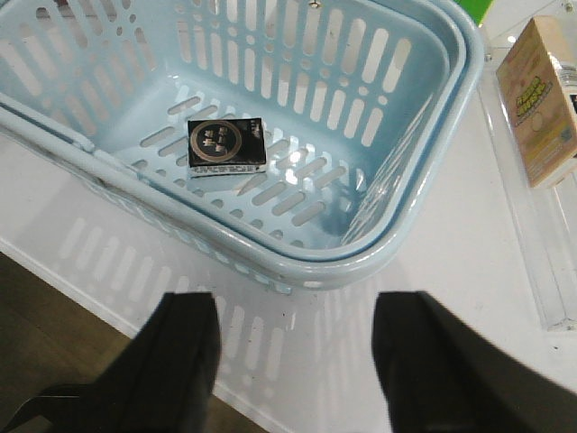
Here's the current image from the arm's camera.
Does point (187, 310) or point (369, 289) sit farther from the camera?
Point (369, 289)
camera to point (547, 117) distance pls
Roughly 16.9 inches
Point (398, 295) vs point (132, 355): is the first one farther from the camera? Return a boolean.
True
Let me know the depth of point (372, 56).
Roughly 14.1 inches
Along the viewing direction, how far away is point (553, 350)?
Roughly 15.5 inches
